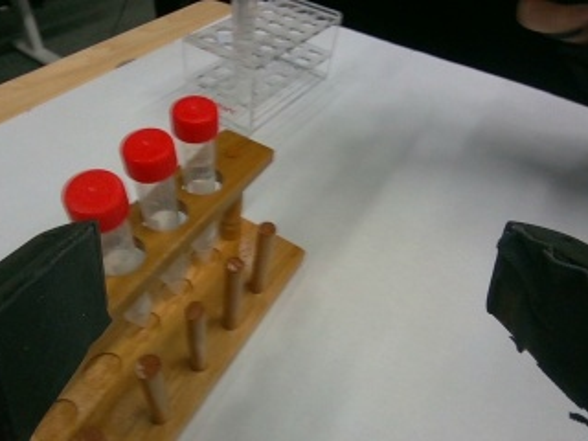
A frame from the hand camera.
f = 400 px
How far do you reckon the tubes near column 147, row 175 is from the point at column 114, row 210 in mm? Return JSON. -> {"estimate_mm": 22}
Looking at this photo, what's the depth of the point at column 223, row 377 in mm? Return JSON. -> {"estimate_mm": 224}
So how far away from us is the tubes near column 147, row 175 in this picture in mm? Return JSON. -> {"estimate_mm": 147}
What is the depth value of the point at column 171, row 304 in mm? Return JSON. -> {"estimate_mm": 231}
